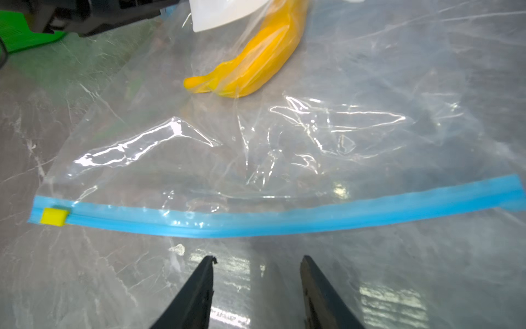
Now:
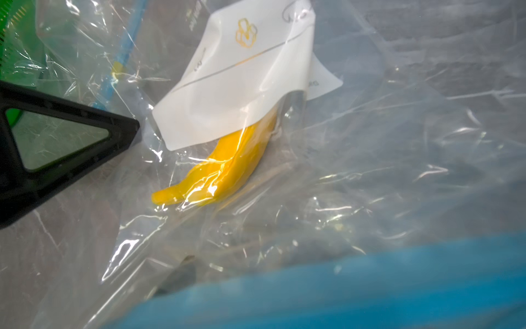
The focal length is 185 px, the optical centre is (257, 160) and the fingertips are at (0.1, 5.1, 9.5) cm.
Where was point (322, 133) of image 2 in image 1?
[373, 42]
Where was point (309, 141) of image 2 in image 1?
[359, 48]
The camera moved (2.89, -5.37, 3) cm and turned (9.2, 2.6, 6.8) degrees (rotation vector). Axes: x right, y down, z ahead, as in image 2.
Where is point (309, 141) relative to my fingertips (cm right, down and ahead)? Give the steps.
In image 1: (359, 48)
Lens distortion: small, but non-square pixels can throw off triangulation
Depth by eye ~ 13.1 cm
Right of the camera = (x - centre x) * depth / focal length = (309 - 257) * 13.1 / 185 = 3.7 cm
Down from the camera = (y - centre y) * depth / focal length = (141 - 160) * 13.1 / 185 = -1.3 cm
From the fingertips = (right, down, depth) - fingertips = (3.7, -1.3, 13.1) - (0.1, 5.1, 9.5) = (3.6, -6.4, 3.6) cm
Between the fingers? no
